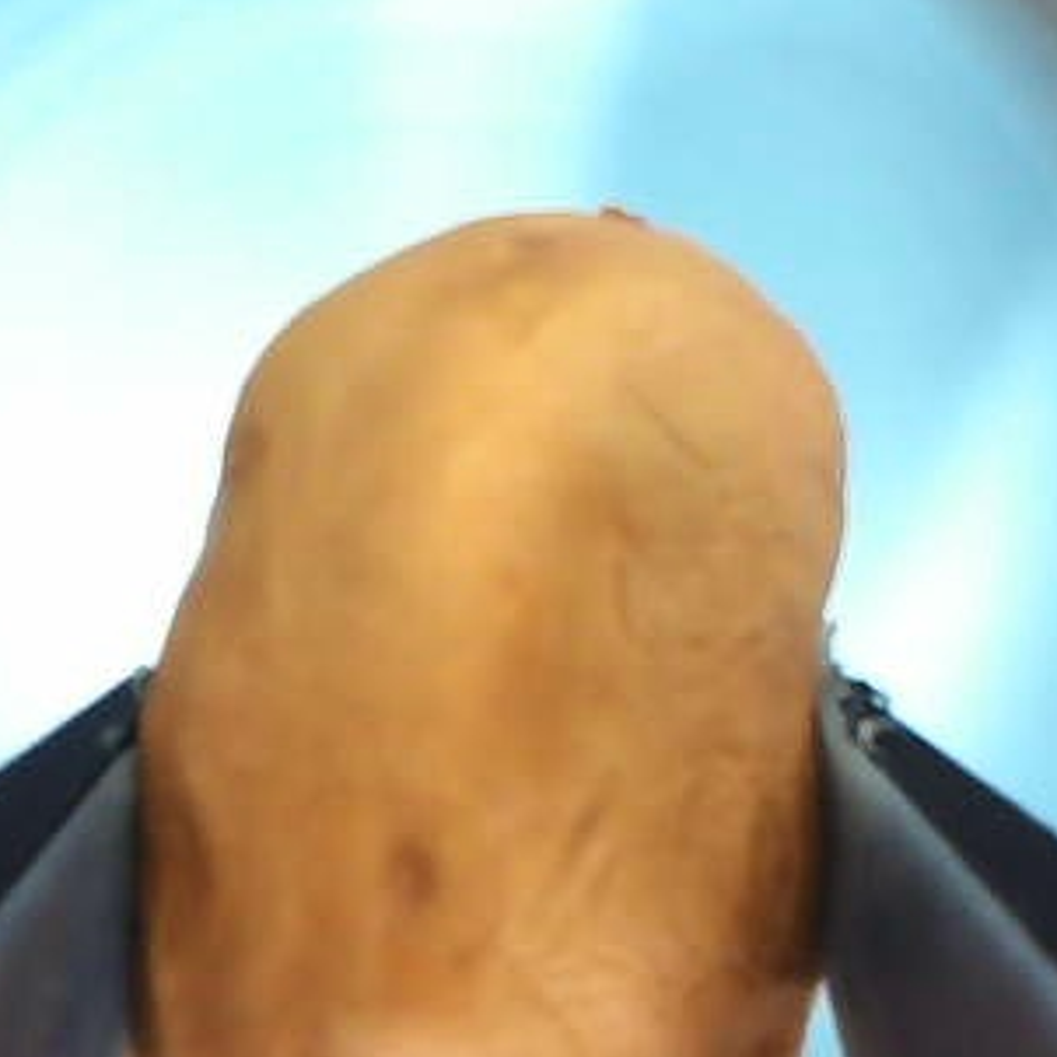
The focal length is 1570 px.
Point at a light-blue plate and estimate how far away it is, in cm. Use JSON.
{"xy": [292, 26], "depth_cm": 21.5}
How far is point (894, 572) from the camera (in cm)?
22.8
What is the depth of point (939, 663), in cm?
22.8
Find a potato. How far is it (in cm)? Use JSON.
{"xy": [484, 796], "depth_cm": 9.8}
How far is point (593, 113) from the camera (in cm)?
22.0
